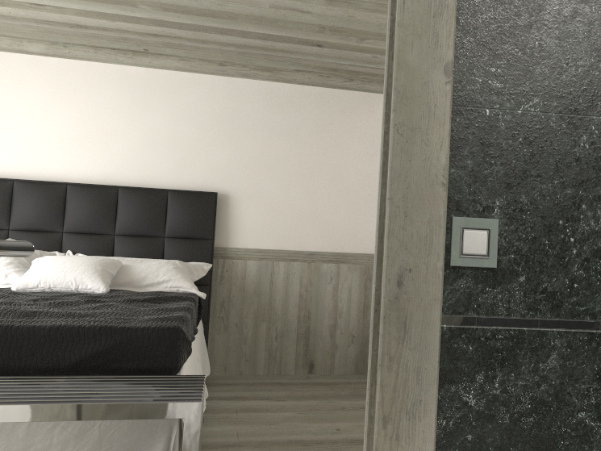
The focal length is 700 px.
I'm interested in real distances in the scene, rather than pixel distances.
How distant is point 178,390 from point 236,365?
3367 millimetres

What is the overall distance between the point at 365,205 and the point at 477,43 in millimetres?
4951

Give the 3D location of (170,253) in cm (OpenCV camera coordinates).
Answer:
(-109, 24, 643)

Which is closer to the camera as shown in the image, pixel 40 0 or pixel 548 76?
pixel 548 76

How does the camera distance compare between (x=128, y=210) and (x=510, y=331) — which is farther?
(x=128, y=210)

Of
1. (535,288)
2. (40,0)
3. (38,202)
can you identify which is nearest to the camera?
(535,288)

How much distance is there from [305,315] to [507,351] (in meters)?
4.94

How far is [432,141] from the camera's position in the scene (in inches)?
70.9

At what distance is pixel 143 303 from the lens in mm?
4858

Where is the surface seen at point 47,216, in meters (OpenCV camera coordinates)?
(-2.04, -0.08, 6.35)

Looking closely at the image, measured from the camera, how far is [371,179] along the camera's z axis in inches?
266

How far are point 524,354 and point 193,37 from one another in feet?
15.1

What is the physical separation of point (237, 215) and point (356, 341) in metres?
1.61

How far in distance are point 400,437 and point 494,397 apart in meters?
0.26

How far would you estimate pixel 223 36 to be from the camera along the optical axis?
5671mm

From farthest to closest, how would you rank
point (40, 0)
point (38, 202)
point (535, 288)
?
point (38, 202), point (40, 0), point (535, 288)

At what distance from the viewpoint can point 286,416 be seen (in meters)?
5.10

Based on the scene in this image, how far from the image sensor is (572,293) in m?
1.78

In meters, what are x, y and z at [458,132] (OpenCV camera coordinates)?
(0.41, -0.24, 1.81)

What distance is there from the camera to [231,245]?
6.63 m

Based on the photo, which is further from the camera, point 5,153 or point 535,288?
point 5,153

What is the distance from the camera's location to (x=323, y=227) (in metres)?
6.72

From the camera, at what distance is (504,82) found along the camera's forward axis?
1.81 m
